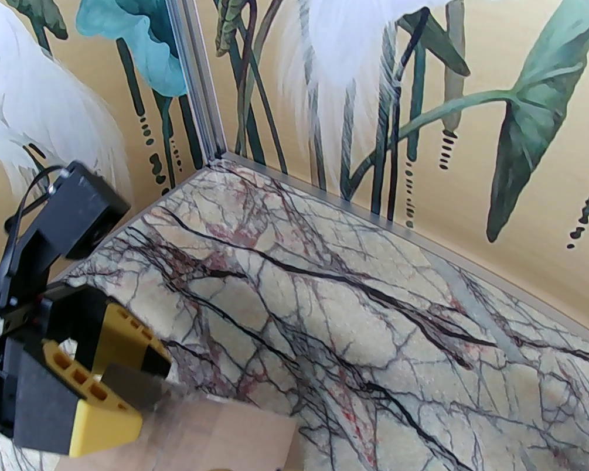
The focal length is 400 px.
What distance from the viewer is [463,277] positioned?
0.468 m

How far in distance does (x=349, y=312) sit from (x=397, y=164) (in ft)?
0.669

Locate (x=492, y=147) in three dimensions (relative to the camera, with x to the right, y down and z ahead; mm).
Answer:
(224, -100, 392)

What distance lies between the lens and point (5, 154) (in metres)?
0.437

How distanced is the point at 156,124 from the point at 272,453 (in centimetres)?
59.2

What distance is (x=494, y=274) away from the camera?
469 millimetres

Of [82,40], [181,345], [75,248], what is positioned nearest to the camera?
[75,248]

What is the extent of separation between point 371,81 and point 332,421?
0.385 metres

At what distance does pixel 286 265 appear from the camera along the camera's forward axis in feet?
1.653

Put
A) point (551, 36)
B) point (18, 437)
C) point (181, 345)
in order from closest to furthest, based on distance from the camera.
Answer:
1. point (18, 437)
2. point (551, 36)
3. point (181, 345)

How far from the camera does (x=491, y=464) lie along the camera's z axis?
298mm

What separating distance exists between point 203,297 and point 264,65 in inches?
13.62

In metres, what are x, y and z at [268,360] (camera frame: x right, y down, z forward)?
(-0.026, 0.134, 0.408)

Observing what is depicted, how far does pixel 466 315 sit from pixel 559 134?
0.237m

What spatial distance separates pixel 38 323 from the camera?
0.628 ft

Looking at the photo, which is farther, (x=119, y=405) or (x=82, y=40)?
(x=82, y=40)

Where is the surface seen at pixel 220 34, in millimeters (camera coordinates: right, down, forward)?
(-111, -323, 559)

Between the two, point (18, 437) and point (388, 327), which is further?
point (388, 327)

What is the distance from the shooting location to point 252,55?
0.549m

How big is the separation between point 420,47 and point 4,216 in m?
0.604

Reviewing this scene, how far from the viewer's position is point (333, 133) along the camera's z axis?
0.547 metres

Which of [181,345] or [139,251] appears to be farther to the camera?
[139,251]

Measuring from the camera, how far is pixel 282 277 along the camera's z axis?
19.31 inches
